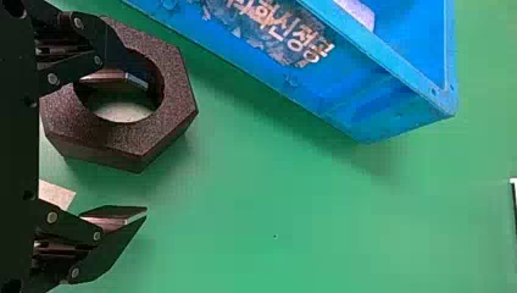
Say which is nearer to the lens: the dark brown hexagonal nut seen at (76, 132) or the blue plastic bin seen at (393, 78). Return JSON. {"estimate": "dark brown hexagonal nut"}
